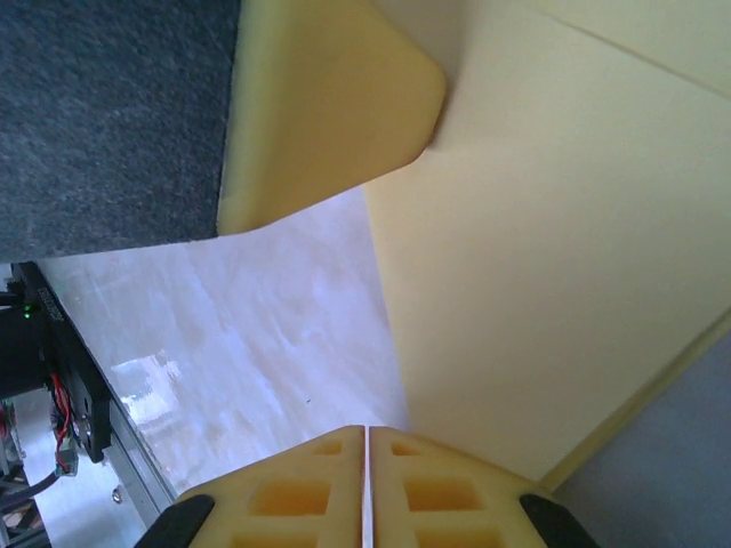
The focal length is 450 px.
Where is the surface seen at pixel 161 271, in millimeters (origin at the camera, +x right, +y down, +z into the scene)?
(-80, -3, 176)

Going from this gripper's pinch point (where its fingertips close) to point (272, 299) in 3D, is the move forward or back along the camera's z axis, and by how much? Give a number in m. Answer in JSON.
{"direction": "forward", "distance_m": 0.031}

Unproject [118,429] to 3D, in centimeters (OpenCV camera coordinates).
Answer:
(-15.5, 9.4, 27.8)

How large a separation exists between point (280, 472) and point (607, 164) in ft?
0.22

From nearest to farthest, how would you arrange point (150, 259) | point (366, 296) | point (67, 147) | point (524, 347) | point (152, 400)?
point (67, 147) → point (524, 347) → point (366, 296) → point (150, 259) → point (152, 400)

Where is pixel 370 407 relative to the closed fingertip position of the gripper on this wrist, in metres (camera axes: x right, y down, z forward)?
(0.001, -0.006, 0.011)

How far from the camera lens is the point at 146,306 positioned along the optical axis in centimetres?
19.5

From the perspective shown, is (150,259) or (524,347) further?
(150,259)

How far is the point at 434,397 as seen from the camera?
0.09m

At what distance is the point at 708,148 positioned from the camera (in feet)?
0.17

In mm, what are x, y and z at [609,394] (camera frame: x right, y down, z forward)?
(36, 17, 66)

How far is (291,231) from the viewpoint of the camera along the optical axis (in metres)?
0.11

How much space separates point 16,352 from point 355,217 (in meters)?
0.32

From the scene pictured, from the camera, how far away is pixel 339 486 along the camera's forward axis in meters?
0.07

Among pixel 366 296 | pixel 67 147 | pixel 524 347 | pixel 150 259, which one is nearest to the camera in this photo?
pixel 67 147

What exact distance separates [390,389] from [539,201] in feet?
0.17

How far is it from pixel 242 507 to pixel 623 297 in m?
0.06

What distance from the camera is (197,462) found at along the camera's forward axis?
190mm

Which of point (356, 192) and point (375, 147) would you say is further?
point (356, 192)

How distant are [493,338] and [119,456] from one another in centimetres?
29.1

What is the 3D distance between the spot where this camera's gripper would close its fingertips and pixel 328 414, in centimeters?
2.6

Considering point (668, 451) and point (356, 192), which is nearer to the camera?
point (668, 451)

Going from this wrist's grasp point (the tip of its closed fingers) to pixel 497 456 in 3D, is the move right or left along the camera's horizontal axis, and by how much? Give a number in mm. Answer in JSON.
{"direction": "right", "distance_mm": 24}

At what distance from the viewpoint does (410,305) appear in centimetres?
9.0

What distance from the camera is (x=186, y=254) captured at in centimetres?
15.7

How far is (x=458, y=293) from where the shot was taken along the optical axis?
3.20 inches
